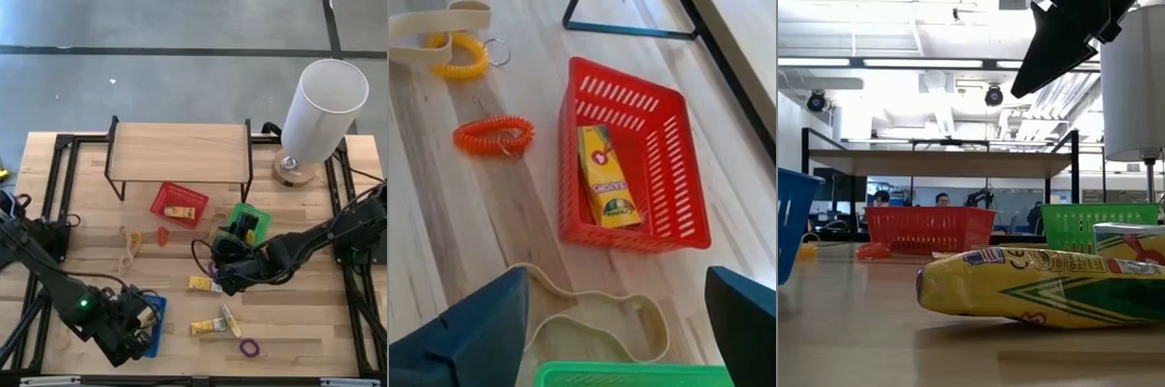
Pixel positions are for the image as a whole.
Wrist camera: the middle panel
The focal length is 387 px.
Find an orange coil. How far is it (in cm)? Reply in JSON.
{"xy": [494, 135], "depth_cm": 30.9}
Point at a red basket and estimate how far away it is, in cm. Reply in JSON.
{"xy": [676, 204], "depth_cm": 32.5}
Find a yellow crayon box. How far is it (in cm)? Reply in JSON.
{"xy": [604, 179], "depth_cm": 31.8}
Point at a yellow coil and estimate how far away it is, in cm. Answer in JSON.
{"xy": [462, 54], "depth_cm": 33.4}
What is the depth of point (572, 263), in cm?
29.6
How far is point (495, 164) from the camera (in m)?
0.303
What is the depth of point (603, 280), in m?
0.302
